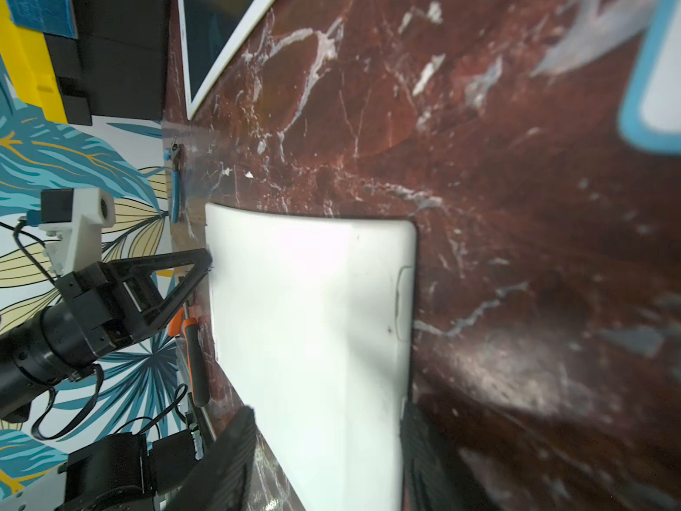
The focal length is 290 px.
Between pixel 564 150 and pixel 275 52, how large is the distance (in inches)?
5.68

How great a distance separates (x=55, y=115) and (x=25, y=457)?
58.9cm

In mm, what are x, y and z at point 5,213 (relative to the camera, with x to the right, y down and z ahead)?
(-579, -67, 475)

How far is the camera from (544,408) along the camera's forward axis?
67mm

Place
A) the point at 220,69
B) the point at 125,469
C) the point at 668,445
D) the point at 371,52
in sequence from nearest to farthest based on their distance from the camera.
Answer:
the point at 668,445, the point at 371,52, the point at 220,69, the point at 125,469

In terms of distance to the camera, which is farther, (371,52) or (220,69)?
(220,69)

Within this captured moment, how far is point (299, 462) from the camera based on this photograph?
16.9 cm

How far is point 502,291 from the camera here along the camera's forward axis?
7.2 cm

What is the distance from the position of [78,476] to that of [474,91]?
0.497 meters

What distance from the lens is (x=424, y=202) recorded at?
86 millimetres

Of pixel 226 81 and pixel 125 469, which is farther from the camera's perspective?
pixel 125 469

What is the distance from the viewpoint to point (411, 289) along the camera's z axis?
3.69 inches

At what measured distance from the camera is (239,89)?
196mm

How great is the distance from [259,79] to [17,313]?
0.658m

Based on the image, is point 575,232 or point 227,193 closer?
point 575,232

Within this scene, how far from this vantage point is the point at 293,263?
0.497ft

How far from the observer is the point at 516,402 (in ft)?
0.234

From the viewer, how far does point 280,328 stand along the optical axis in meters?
0.173

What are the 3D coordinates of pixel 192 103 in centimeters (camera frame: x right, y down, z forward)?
(-15.0, -14.4, 28.9)

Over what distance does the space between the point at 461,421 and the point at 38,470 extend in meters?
0.844

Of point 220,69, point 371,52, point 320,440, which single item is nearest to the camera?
point 371,52

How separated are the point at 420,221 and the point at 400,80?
0.132ft

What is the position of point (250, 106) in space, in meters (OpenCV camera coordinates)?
(-0.058, -0.088, 0.183)
